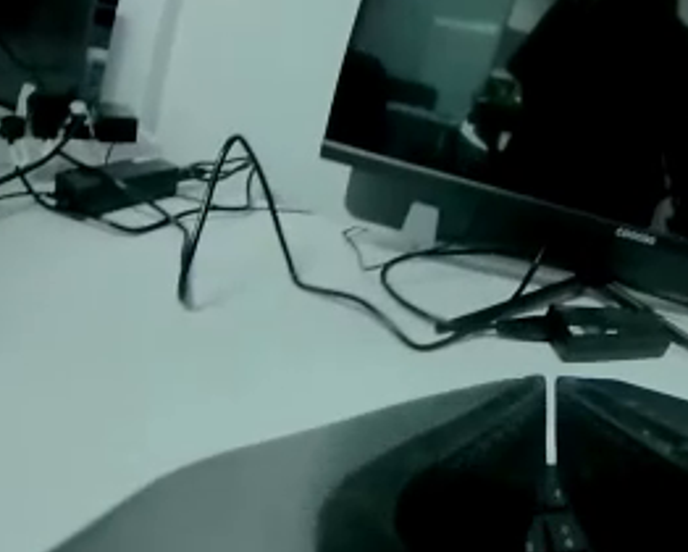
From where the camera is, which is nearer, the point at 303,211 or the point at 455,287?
the point at 455,287

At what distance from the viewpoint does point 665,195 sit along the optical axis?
27.4 cm

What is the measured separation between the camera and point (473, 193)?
0.33 metres

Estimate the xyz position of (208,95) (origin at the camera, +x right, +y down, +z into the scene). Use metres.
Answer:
(-0.215, -0.251, 0.595)

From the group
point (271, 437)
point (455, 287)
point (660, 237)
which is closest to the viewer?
point (271, 437)

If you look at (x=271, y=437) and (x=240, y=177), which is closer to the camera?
(x=271, y=437)

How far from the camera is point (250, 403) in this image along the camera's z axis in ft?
0.83

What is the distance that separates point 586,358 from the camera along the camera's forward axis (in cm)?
30.0

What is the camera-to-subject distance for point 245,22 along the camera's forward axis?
54.0cm

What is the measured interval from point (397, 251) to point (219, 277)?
0.19 meters

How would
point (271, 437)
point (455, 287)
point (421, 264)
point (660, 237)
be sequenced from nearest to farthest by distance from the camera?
point (271, 437), point (660, 237), point (455, 287), point (421, 264)

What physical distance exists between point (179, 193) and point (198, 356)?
279mm

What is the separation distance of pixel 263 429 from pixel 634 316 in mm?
325

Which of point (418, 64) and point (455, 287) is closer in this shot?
point (418, 64)

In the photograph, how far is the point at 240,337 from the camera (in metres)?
0.30

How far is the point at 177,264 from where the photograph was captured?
371 mm

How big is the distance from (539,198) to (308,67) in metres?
0.38

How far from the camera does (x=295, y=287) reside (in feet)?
1.22

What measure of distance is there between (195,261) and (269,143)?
268mm

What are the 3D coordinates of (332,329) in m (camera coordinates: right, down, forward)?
(-0.009, 0.041, 0.325)

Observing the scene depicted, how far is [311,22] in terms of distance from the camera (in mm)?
511

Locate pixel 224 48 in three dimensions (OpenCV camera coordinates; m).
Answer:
(-0.197, -0.312, 0.563)

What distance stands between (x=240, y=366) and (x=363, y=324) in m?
0.10
